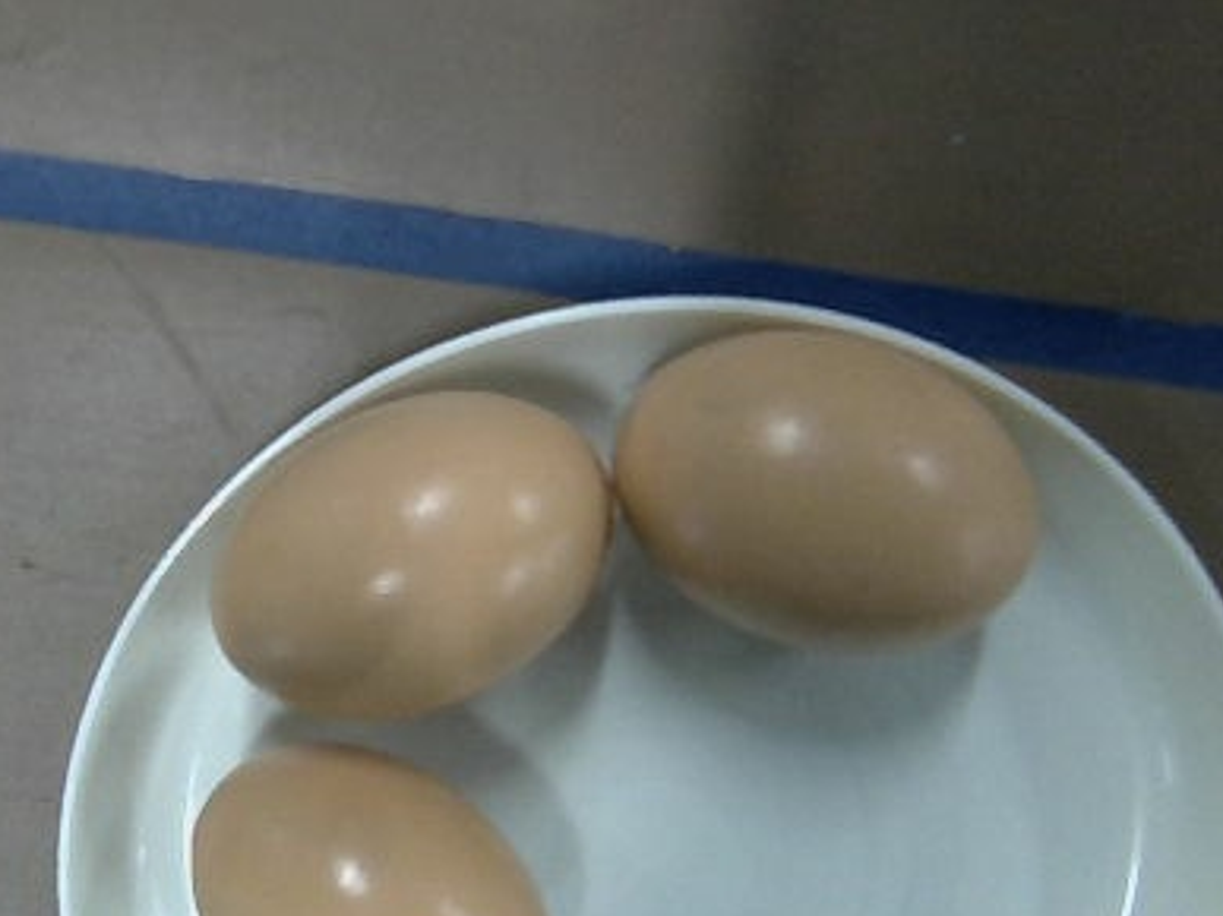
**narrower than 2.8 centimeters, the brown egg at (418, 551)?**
no

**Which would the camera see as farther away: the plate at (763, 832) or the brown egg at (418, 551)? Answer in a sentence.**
The plate sits farther back.

